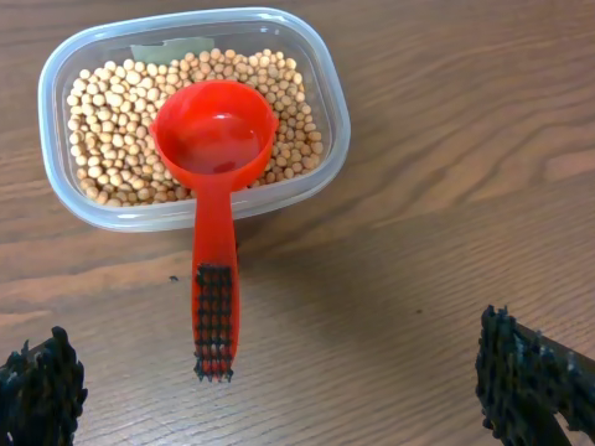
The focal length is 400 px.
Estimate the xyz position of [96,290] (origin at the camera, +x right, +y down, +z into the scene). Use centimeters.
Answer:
(-12.6, 4.2, 24.3)

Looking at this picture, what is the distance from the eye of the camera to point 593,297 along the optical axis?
30.4 cm

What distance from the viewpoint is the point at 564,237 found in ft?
1.03

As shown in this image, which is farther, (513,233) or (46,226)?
(513,233)

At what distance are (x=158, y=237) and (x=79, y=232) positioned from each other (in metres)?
0.05

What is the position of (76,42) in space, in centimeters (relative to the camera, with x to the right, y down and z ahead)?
(-11.8, -9.6, 20.4)

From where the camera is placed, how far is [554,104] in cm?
34.7

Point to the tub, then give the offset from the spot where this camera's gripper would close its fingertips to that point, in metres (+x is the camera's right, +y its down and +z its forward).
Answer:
[143,222], offset (-0.068, -0.035, 0.097)

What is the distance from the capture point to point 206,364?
0.17 meters

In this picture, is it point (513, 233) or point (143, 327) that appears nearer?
point (143, 327)

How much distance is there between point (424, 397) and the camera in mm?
263

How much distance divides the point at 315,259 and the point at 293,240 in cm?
2.0

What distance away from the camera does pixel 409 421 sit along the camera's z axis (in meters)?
0.26

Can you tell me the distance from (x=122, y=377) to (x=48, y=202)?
0.12 meters

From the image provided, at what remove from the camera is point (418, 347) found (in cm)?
27.1

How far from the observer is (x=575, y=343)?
0.959ft

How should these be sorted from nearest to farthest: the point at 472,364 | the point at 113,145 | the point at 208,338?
1. the point at 208,338
2. the point at 113,145
3. the point at 472,364

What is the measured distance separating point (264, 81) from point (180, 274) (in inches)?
5.24
